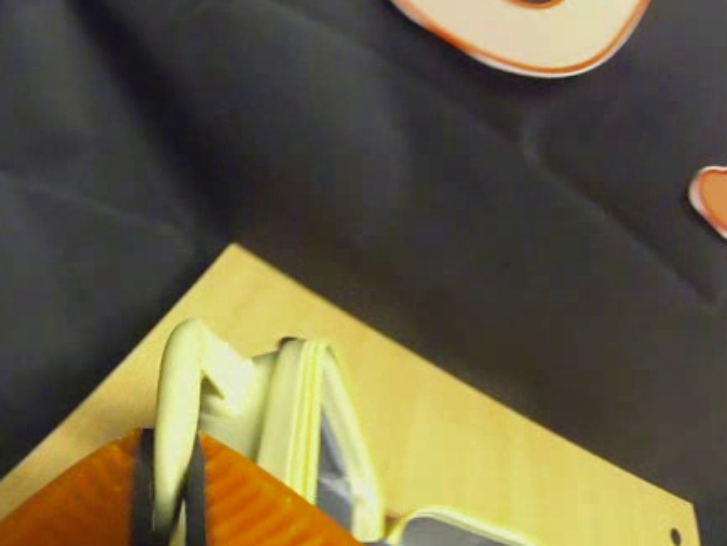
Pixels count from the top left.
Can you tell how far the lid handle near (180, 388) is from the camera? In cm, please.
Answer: around 14.5cm
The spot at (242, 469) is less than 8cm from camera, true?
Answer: no
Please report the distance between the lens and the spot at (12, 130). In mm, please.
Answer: around 549mm
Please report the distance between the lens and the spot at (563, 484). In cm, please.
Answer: around 72.1cm
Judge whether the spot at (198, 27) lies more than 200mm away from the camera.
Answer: yes
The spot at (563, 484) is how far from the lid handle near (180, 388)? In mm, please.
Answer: around 759mm
